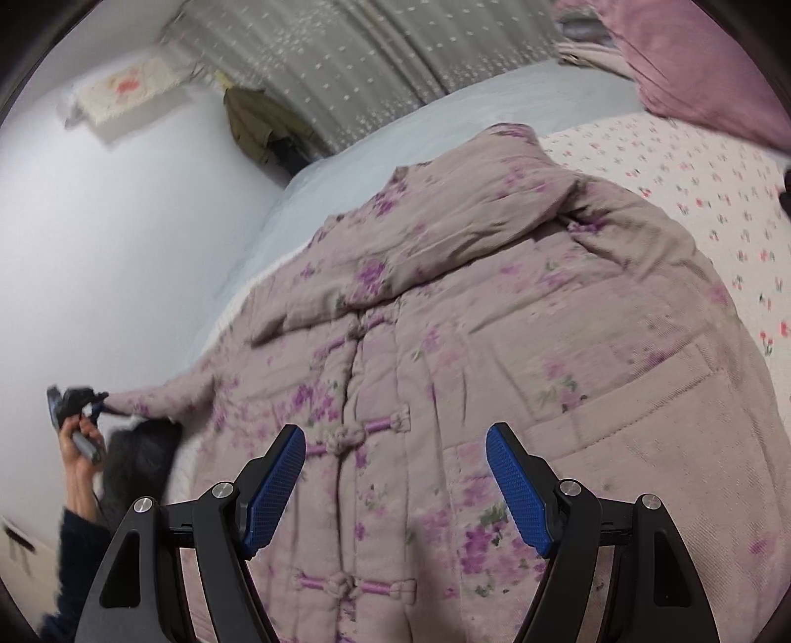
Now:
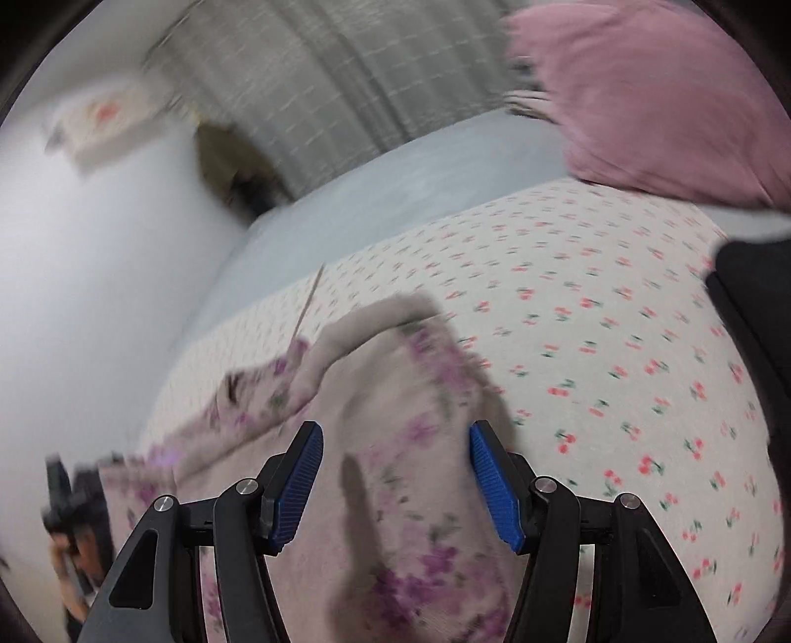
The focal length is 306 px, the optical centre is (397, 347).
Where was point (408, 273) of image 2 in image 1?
hidden
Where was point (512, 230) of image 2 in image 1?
[609, 147]
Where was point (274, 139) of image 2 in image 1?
[308, 97]
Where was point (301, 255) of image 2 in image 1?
[368, 185]
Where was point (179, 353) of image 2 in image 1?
[227, 299]
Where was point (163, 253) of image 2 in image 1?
[199, 213]
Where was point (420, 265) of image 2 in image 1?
hidden
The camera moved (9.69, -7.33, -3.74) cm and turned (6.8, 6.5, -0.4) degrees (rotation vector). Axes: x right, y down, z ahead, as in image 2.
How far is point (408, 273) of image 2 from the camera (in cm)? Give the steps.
Match in image 1: hidden, so can't triangulate
Depth ≈ 40.1 cm
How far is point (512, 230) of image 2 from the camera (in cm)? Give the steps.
Match in image 1: (609, 147)
Lens distortion: too large to triangulate
Depth ≈ 35.7 cm
